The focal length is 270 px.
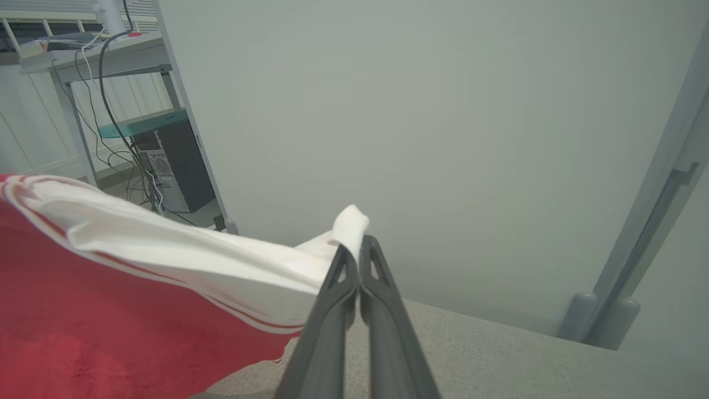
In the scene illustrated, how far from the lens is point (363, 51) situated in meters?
0.468

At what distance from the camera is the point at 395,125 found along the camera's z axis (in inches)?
20.01

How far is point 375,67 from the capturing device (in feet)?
1.554

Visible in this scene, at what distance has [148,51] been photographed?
2.101 feet

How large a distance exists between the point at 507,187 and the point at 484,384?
0.328 meters

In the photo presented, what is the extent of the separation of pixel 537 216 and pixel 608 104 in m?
0.201

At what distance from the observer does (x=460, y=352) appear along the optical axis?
0.304 metres

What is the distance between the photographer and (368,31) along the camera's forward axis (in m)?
0.450

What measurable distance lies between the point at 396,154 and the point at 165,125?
959 mm

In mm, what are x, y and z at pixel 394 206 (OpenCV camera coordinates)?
(87, 18, 588)

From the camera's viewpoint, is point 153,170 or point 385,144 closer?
point 385,144

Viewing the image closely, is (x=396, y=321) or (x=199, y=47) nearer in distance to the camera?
(x=396, y=321)

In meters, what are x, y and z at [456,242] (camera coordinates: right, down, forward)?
(0.213, 0.091, 0.569)

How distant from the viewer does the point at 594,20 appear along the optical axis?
345 mm

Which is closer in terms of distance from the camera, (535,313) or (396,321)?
(396,321)

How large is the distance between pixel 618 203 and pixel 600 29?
0.860 feet

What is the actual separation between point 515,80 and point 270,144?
0.492 meters

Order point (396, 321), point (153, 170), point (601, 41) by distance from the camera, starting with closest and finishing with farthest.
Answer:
1. point (396, 321)
2. point (601, 41)
3. point (153, 170)

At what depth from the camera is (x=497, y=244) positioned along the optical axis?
538mm

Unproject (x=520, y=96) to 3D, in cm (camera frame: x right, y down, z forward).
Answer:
(25.6, -15.7, 41.7)

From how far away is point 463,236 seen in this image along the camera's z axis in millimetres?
557

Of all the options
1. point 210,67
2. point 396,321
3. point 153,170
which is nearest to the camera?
point 396,321

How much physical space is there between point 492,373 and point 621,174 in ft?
1.202
